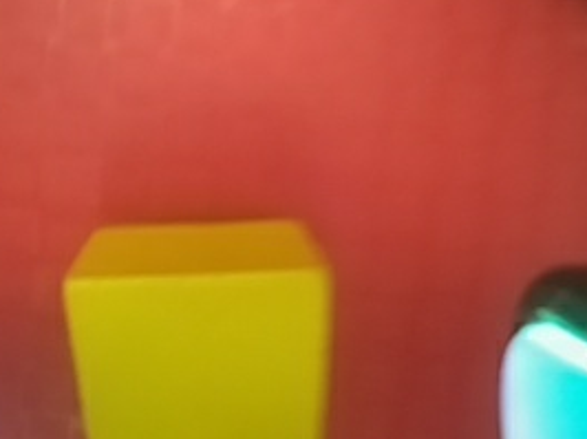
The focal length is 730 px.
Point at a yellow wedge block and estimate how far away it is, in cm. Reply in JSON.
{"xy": [199, 320], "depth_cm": 8.4}
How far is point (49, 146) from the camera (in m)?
0.107
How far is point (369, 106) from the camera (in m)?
0.108
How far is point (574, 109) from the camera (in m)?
0.109
